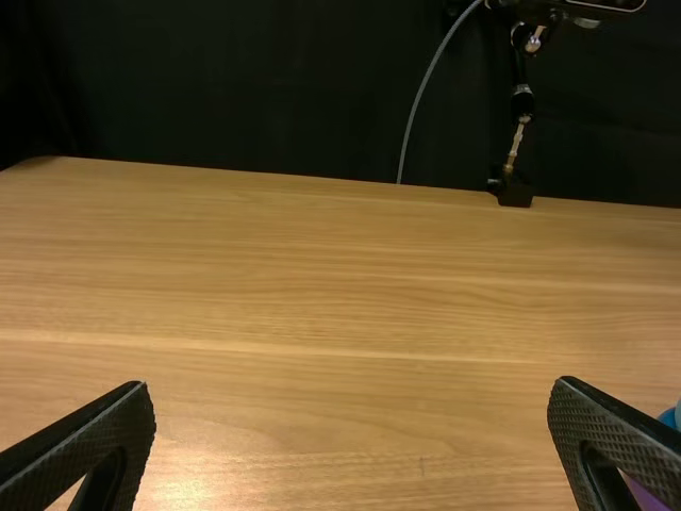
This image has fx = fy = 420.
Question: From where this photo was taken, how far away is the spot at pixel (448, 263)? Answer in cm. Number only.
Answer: 43.7

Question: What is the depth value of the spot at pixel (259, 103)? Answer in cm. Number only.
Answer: 65.7

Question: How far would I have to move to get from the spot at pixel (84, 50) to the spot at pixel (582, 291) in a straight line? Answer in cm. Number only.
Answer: 73.2

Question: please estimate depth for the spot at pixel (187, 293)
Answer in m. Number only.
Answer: 0.353

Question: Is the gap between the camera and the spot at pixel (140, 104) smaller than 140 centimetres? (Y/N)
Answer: Y

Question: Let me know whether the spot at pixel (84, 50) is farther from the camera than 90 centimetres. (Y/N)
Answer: N

